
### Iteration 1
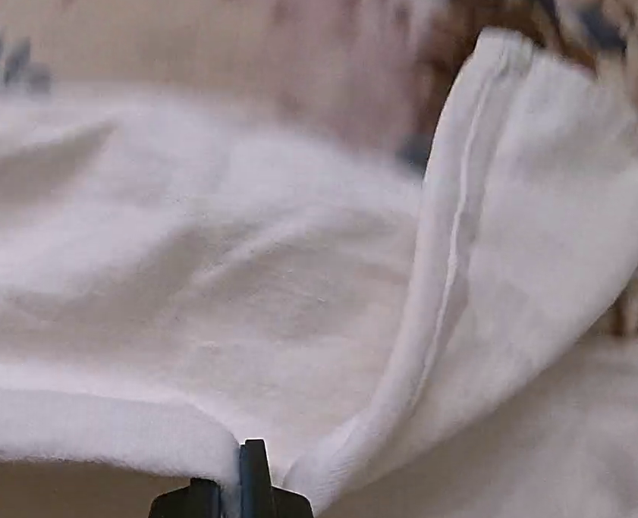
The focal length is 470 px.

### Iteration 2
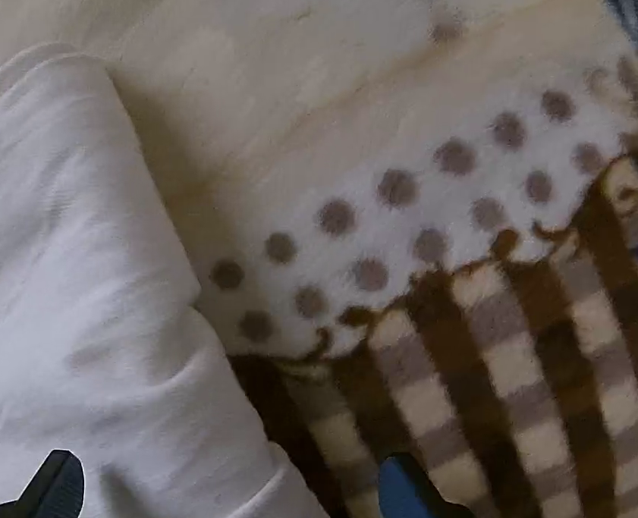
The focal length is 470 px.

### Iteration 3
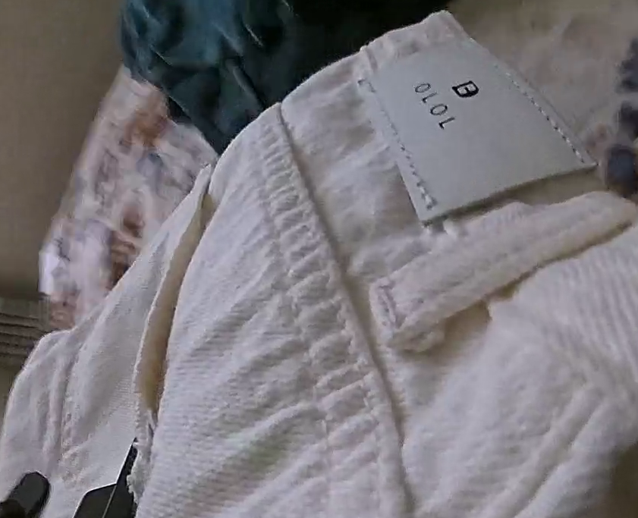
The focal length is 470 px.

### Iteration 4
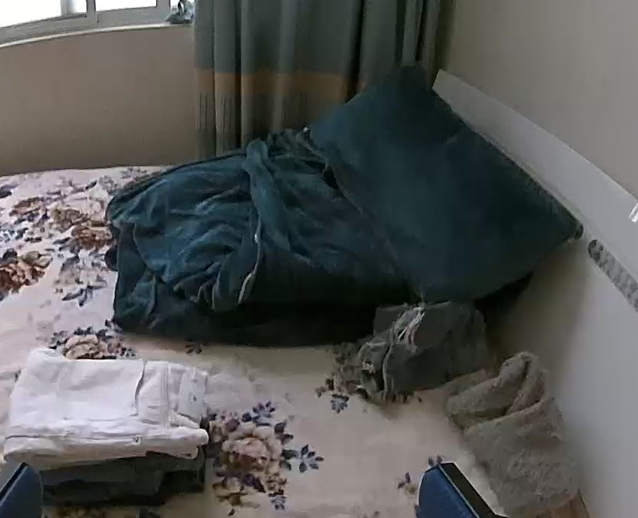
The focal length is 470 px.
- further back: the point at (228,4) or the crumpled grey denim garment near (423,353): The point at (228,4)
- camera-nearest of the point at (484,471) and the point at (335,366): The point at (484,471)
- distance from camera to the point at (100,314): 975 millimeters
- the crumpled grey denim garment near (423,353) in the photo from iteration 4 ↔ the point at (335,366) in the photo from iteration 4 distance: 189 millimeters
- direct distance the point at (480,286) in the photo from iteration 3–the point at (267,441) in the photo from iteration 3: 52 millimeters
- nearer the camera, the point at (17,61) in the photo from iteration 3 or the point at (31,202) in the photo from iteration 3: The point at (17,61) in the photo from iteration 3
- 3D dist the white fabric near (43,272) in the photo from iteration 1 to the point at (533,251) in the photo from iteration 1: 195 millimeters
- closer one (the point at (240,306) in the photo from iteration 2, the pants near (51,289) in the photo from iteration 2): The pants near (51,289) in the photo from iteration 2
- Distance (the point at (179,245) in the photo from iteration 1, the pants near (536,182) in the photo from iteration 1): 153 millimeters
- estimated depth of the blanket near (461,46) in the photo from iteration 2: 131 millimeters
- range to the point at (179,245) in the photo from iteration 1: 169 millimeters
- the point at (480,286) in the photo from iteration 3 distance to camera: 92 millimeters
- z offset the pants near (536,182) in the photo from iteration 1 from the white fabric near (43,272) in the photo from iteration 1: 36 millimeters
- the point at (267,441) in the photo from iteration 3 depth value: 82 millimeters
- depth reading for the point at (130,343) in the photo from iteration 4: 918 millimeters
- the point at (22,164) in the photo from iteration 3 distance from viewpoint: 1544 millimeters
